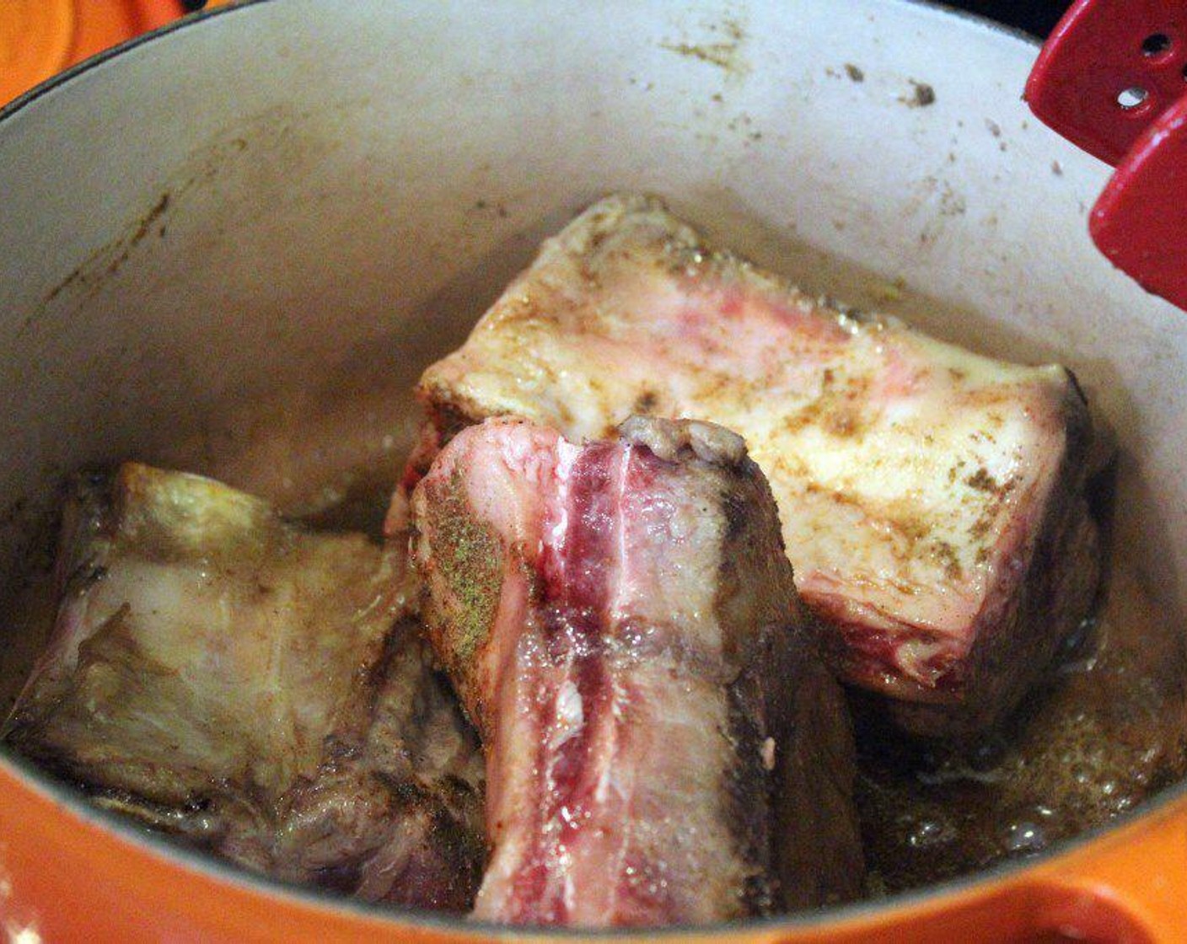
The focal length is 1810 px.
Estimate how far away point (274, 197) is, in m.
0.347
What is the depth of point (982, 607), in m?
0.294
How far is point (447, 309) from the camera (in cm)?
38.0
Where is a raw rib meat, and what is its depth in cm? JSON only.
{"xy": [829, 438], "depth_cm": 32.2}
